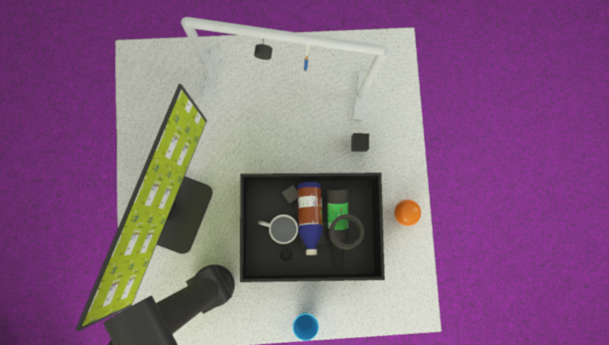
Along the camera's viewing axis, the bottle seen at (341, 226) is 1.42 m out.
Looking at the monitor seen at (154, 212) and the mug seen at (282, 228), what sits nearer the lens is the monitor.
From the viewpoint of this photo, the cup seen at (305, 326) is 1.45 m away.
